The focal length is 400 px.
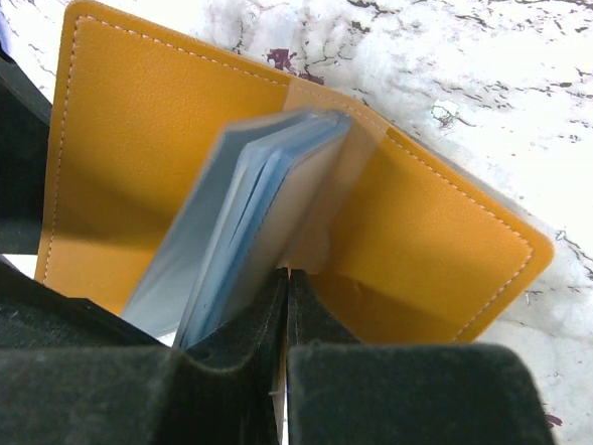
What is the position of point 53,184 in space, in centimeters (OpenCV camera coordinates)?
(-7.2, -1.1, 11.8)

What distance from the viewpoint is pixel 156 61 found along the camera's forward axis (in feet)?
0.35

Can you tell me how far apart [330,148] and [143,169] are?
0.186 ft

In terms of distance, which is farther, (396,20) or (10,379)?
(396,20)

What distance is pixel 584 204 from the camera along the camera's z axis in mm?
106

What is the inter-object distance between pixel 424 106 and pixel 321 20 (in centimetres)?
4.5

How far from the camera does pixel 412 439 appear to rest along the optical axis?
1.12 inches

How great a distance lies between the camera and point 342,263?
0.14m

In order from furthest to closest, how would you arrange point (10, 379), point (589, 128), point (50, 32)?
point (50, 32)
point (589, 128)
point (10, 379)

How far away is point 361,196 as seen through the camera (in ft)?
0.42

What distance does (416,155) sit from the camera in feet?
0.38

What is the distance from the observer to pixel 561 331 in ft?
0.38

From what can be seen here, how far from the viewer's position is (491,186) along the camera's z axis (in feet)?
0.38

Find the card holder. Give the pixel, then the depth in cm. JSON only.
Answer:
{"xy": [132, 153], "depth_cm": 11.7}

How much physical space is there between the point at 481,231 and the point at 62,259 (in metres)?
0.13

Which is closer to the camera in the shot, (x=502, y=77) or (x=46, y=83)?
(x=502, y=77)

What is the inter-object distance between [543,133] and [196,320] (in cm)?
10.6

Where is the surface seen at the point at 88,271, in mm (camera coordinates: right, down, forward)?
(-70, 16, 134)
